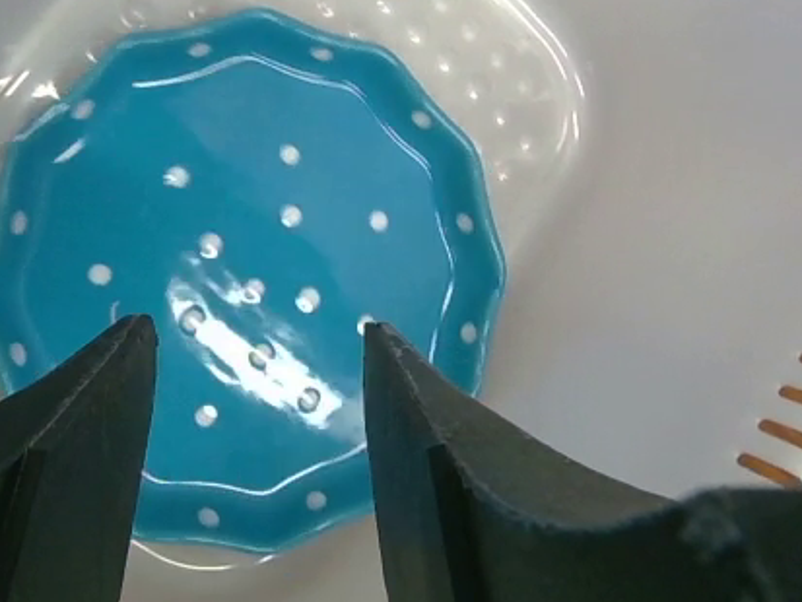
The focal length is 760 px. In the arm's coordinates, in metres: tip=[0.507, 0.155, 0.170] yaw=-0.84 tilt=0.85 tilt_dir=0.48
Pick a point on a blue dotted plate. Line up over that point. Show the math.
Blue dotted plate: pixel (251, 183)
Spot straight below the gripper: (173, 269)
Offset right in the picture ≈ 0.027 m
Offset up in the picture ≈ 0.031 m
Picture right, in the arm's axes = (cos(yaw), sin(yaw)) = (cos(-0.84), sin(-0.84)) = (0.667, -0.745)
Picture up, in the arm's axes = (-sin(yaw), cos(yaw)) = (0.745, 0.667)
Move = offset right * picture right + offset up * picture up = 0.027 * (0.667, -0.745) + 0.031 * (0.745, 0.667) = (0.041, 0.001) m
Target = tip + move = (0.507, 0.155) + (0.041, 0.001) = (0.548, 0.156) m
Distance to move = sqrt(0.041^2 + 0.001^2) = 0.041 m
Lined up already (within 0.02 m)? 0.041 >= 0.02, so no
